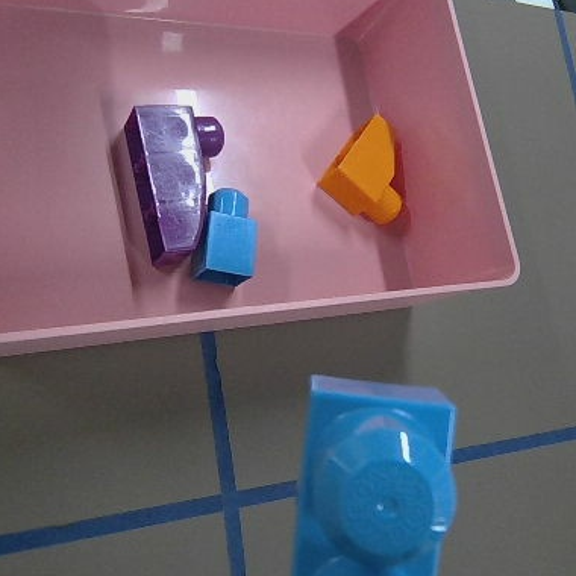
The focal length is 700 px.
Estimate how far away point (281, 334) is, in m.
0.470
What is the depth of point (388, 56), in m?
0.539
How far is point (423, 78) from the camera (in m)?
0.506
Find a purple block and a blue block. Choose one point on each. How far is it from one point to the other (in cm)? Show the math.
Purple block: at (170, 141), depth ≈ 43.5 cm
Blue block: at (376, 488), depth ≈ 14.0 cm
Difference in the image plane ≈ 15.7 cm
Depth difference = 43.5 - 14.0 = 29.5 cm
Total distance = sqrt(difference in the image plane^2 + depth difference^2) = sqrt(15.7^2 + 29.5^2) = 33.4 cm
